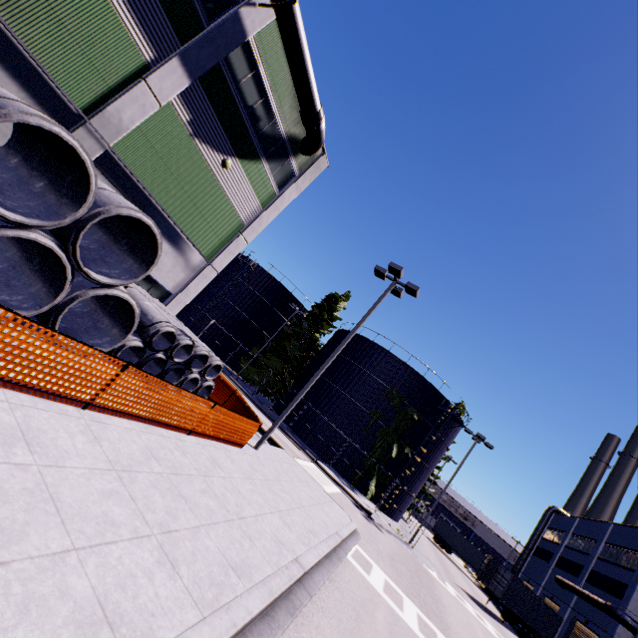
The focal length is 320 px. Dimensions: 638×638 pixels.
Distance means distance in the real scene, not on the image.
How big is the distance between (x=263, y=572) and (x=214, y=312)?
37.0 metres

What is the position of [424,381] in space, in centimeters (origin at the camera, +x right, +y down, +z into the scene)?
(1035, 613, 3141)

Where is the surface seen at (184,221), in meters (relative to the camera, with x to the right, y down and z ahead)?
(-6.53, -4.73, 15.53)

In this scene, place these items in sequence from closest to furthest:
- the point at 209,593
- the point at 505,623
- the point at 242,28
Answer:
the point at 209,593 → the point at 242,28 → the point at 505,623

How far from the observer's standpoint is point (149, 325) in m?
10.3

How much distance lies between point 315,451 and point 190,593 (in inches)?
1072

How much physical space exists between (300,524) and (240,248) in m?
14.4

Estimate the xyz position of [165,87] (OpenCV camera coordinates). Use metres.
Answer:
(-5.74, -8.69, 11.96)

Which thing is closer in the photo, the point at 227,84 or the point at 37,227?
the point at 37,227

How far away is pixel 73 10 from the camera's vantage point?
9.45 metres

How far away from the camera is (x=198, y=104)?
1330 cm

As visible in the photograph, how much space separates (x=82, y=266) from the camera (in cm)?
721

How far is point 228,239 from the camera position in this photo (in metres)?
18.1

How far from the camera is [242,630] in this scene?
4.46 metres

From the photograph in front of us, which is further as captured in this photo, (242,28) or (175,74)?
(242,28)

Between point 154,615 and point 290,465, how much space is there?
12969 mm

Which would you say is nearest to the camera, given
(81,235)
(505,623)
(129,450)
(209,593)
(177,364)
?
(209,593)

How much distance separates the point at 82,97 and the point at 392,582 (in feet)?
68.4

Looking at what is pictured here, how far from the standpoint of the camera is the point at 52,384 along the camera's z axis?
5.16m

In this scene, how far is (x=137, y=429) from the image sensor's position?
22.2 ft

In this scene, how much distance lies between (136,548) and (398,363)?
2975cm

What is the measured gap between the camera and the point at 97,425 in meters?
5.75

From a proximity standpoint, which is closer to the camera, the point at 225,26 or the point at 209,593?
the point at 209,593
